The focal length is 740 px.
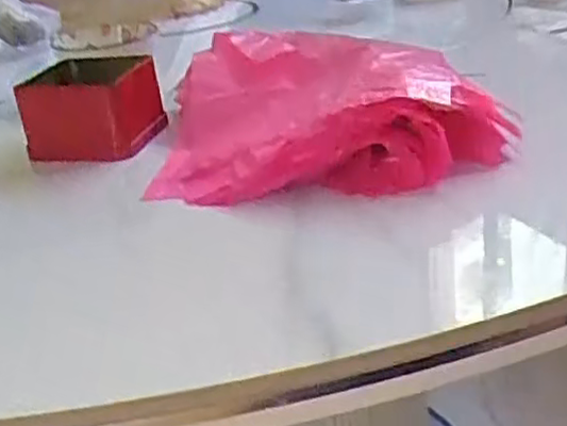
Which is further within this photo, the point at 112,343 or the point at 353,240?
the point at 112,343

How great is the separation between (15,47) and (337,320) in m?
0.634

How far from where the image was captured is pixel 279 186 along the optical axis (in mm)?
513

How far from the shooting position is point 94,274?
594 mm

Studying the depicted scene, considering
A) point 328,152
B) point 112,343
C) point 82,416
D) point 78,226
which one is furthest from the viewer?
point 112,343

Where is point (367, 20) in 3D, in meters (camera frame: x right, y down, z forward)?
(0.116, -0.266, 1.019)

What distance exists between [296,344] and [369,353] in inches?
11.48

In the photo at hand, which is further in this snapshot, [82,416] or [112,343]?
[112,343]

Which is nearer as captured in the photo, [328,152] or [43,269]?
[328,152]

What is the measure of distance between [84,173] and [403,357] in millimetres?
334

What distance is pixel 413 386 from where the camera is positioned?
0.365 metres

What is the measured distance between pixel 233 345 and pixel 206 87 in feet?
0.724

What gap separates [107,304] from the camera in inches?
24.13

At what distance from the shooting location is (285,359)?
0.639m

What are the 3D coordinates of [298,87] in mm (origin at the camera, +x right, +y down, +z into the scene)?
(12, -99, 586)

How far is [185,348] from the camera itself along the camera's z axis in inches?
25.03

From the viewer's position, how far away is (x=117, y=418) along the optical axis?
34.1 centimetres

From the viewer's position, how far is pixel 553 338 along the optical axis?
37.9 centimetres

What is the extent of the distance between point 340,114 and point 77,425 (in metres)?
0.270

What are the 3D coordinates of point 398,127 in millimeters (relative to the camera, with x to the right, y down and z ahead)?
(78, -58, 498)

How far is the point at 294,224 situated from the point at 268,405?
20.6cm

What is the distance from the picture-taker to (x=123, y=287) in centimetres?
60.2

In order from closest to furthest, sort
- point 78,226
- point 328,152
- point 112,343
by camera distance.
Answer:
1. point 328,152
2. point 78,226
3. point 112,343
